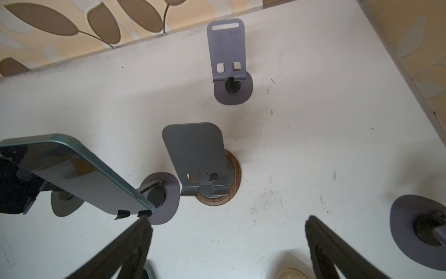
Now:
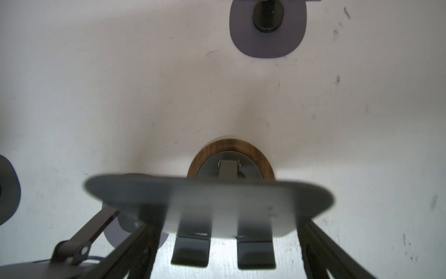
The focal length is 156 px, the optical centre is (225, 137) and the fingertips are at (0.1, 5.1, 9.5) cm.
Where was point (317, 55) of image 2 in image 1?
[260, 101]
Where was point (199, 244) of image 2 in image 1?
[193, 188]
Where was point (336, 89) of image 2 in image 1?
[271, 117]
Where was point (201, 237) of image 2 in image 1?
[192, 183]
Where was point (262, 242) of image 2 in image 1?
[222, 185]
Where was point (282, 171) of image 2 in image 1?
[244, 163]
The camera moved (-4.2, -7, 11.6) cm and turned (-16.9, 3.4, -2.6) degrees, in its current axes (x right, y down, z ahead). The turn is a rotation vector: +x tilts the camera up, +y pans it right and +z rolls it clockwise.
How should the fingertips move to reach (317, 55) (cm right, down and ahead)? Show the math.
Same point in image 1: (260, 101)
Lens distortion: small
Without the rotation = (260, 101) rotated by (16.9, -3.4, 2.6) degrees = (257, 50)
Parallax in x = 257 - 317 = -60 px
Pixels from centre = 257 - 225 = 32 px
Depth = (focal length × move right - pixels from centre × move ahead) / parallax = (156 × (-4.2) - 32 × 11.6) / (-60) = (-655.2 - 371.2) / (-60) = -1026.4 / (-60) = 17.1 cm
Right of the camera ≈ 10.1 cm
Down from the camera ≈ -8.4 cm
Offset = (right, down, depth) - fingertips = (10.1, -8.4, 17.1) - (0.1, 5.1, 9.5) = (10.0, -13.5, 7.6) cm
Between the fingers? no
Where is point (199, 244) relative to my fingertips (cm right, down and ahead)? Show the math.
Same point in image 1: (193, 188)
Lens distortion: small
Without the rotation = (193, 188) rotated by (16.9, -3.4, 2.6) degrees = (184, 139)
Parallax in y = 139 - 244 = -105 px
Pixels from centre = 139 - 137 = 2 px
Depth = (focal length × move down - pixels from centre × move ahead) / parallax = (156 × (-7) - 2 × 11.6) / (-105) = (-1092 - 23.2) / (-105) = -1115.2 / (-105) = 10.6 cm
Right of the camera ≈ -1.8 cm
Down from the camera ≈ 6.8 cm
Offset = (right, down, depth) - fingertips = (-1.8, 6.8, 10.6) - (0.1, 5.1, 9.5) = (-1.9, 1.7, 1.1) cm
Between the fingers? no
